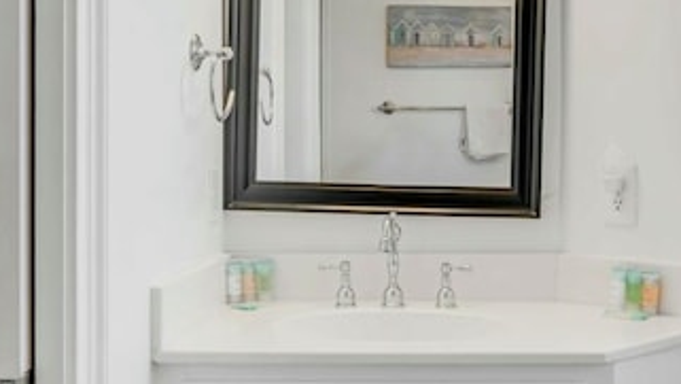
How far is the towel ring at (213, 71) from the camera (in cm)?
218.8
